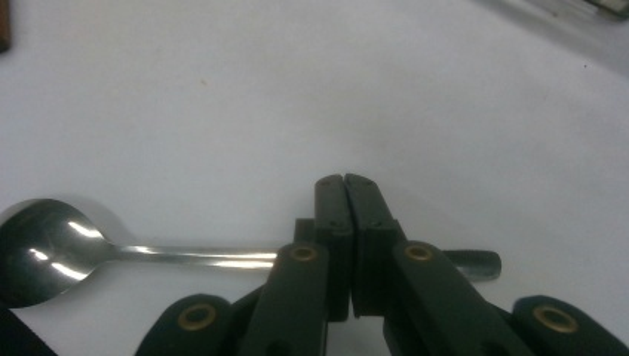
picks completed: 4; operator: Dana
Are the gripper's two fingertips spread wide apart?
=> No, they are together.
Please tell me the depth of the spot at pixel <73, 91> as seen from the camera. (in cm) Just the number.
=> 13.7
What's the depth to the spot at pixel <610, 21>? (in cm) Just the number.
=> 14.0
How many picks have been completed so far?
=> 4 picks have been completed so far.
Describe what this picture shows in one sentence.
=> A black gripper is over the handle of a shiny metal spoon lying on a pale surface.
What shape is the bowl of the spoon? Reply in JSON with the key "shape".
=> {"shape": "oval"}
